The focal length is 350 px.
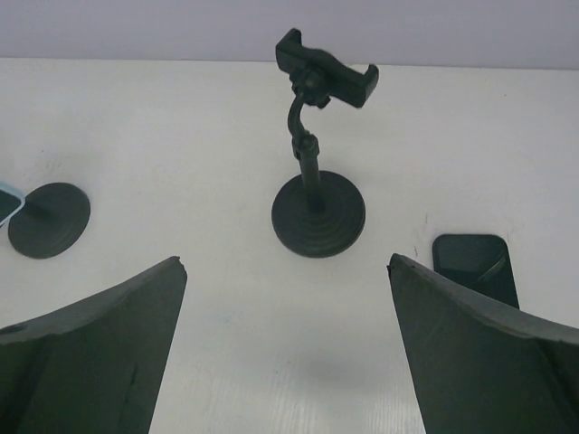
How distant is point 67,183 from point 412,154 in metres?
0.493

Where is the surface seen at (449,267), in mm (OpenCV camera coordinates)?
(170, 49, 376)

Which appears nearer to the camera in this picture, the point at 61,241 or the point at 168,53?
the point at 61,241

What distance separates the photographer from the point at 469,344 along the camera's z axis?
84 millimetres

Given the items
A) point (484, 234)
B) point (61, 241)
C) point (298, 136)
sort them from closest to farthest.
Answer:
1. point (298, 136)
2. point (484, 234)
3. point (61, 241)

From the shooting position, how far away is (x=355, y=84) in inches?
9.76

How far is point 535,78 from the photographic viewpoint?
0.474m

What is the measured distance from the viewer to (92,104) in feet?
1.922

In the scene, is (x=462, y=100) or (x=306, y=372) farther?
(x=462, y=100)

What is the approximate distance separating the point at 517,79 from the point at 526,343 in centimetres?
53.9

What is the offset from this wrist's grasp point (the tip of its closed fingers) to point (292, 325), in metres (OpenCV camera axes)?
(0.004, 0.095, 0.234)

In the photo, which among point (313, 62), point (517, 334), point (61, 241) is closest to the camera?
point (517, 334)

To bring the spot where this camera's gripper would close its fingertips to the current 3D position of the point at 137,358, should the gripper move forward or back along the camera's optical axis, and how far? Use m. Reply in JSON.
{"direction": "back", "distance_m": 0.045}

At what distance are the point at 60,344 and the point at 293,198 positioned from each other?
369 millimetres

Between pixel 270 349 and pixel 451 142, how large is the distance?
338mm

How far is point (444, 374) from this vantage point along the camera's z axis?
3.82 inches

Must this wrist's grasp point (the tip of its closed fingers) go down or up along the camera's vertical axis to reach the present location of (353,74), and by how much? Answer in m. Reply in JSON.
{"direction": "up", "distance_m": 0.121}

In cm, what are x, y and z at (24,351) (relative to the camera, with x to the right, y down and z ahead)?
(-4.6, 2.2, 6.0)

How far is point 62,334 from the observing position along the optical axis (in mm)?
71

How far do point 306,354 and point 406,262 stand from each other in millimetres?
270

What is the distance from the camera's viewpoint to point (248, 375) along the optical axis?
36.8 cm

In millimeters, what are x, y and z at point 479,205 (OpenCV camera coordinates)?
(220, -19, 409)

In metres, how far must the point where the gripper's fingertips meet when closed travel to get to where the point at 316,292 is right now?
0.255

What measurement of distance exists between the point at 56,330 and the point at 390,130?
462 mm

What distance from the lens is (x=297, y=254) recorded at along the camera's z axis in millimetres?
417

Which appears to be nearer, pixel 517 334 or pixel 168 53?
pixel 517 334

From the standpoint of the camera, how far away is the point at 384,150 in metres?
0.461
